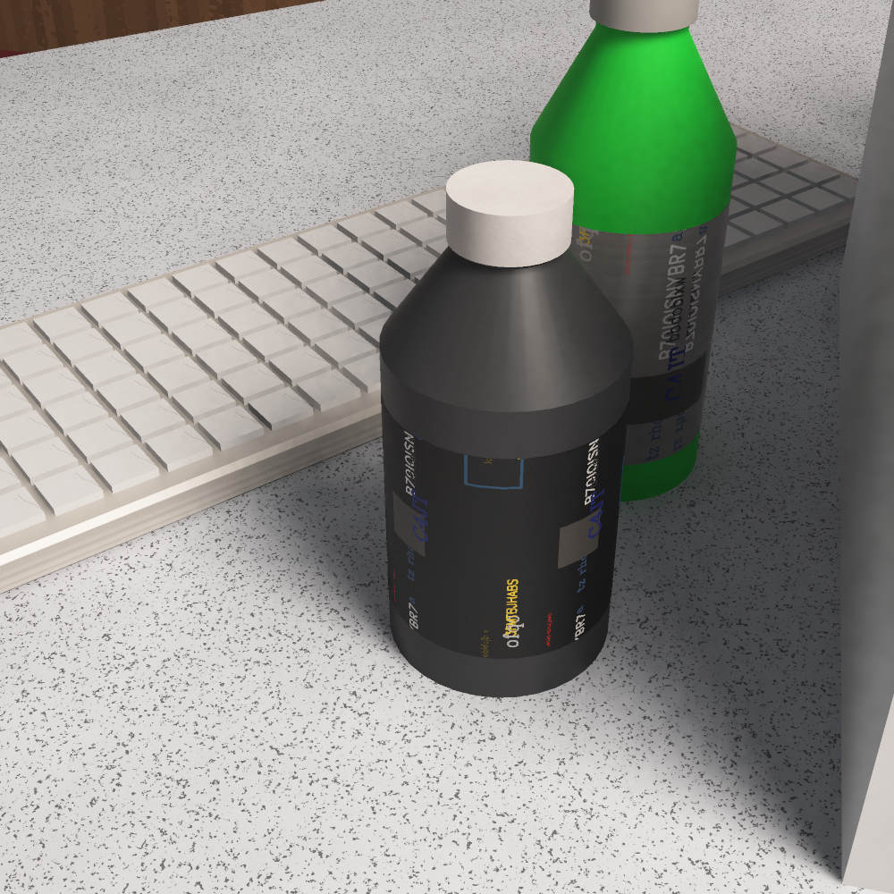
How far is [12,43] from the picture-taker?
3.41 meters

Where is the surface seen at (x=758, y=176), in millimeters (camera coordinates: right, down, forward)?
(138, -120, 601)

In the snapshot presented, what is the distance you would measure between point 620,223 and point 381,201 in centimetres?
25.5

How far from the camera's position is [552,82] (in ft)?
2.42

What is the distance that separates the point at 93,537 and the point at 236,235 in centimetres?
21.6

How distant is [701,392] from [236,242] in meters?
0.24

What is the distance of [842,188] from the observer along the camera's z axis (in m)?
0.59

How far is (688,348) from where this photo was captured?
415 mm

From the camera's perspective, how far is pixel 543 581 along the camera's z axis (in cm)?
34.9

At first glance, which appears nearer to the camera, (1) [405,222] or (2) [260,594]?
(2) [260,594]

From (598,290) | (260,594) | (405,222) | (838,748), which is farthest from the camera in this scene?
(405,222)

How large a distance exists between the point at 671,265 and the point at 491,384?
0.10 meters

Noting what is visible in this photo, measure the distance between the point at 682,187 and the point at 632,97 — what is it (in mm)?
28

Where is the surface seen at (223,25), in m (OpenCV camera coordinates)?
(-0.134, -0.252, 0.812)

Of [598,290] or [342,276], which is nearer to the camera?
[598,290]

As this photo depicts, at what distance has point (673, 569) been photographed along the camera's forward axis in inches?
16.33

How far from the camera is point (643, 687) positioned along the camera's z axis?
1.231 ft

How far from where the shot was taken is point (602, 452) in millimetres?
336

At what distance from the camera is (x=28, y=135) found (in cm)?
68.2

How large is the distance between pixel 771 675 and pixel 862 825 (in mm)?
72

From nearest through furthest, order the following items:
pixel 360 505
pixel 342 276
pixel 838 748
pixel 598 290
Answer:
pixel 598 290, pixel 838 748, pixel 360 505, pixel 342 276

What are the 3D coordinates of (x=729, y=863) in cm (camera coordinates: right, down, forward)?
(6.8, 10.1, 32.9)
